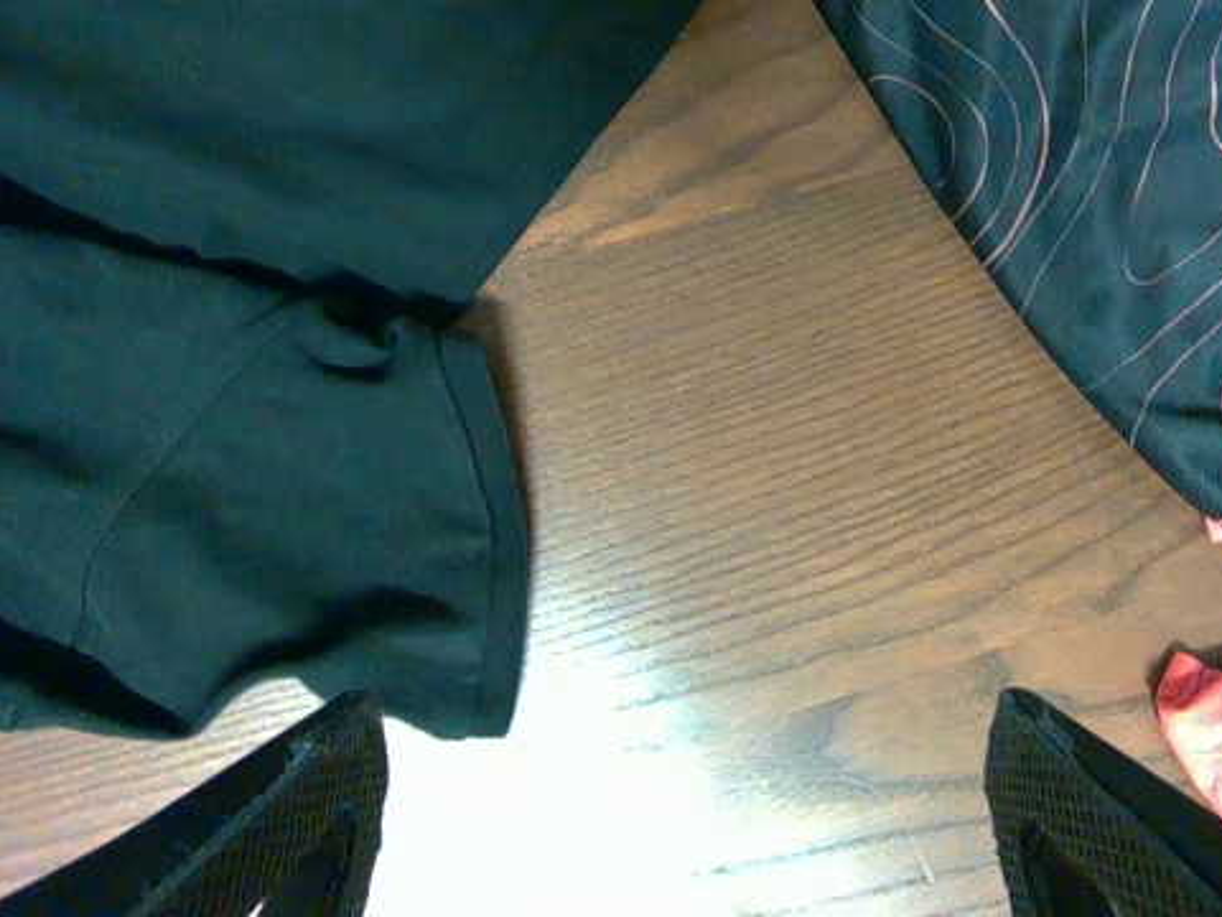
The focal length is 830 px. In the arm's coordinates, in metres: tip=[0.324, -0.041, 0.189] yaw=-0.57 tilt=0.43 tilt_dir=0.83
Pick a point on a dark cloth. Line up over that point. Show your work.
Dark cloth: at (1213, 166)
Going straight down, the gripper lands at: (640, 548)
Gap right in the image ≈ 0.191 m
Gap up in the image ≈ 0.133 m
Image right, in the arm's axes = (cos(yaw), sin(yaw)) = (cos(-0.57), sin(-0.57)) = (0.842, -0.540)
Image up, in the arm's axes = (-sin(yaw), cos(yaw)) = (0.540, 0.842)
Move = gap right * image right + gap up * image up = 0.191 * (0.842, -0.540) + 0.133 * (0.540, 0.842) = (0.233, 0.009) m
Goal = tip + move = (0.324, -0.041) + (0.233, 0.009) = (0.557, -0.032) m
Distance to move = sqrt(0.233^2 + 0.009^2) = 0.233 m
Lined up already (within 0.02 m)? 0.233 >= 0.02, so no
